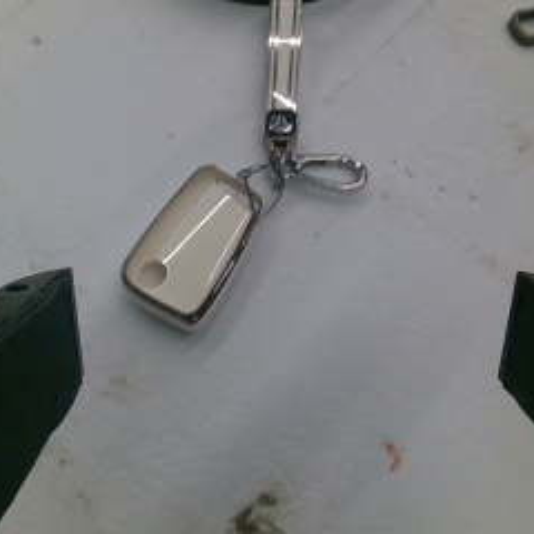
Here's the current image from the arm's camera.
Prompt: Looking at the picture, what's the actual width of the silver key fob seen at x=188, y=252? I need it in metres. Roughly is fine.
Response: 0.04 m or so.

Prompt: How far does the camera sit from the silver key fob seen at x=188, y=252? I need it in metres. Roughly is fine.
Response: 0.20 m, roughly.

